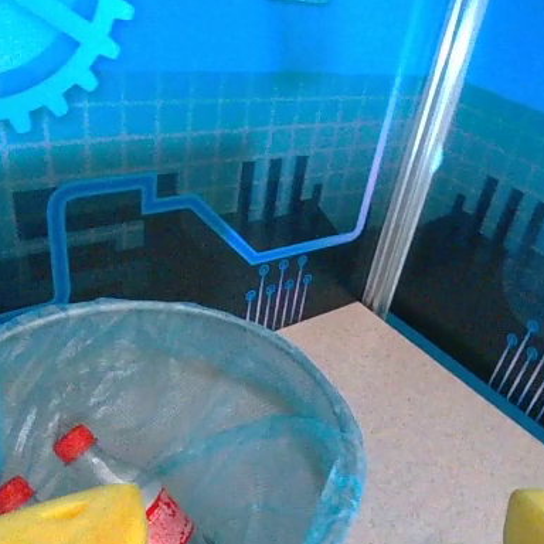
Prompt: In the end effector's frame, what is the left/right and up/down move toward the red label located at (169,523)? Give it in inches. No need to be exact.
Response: 5 in left; 11 in down

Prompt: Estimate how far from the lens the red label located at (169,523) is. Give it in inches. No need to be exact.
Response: 18 in

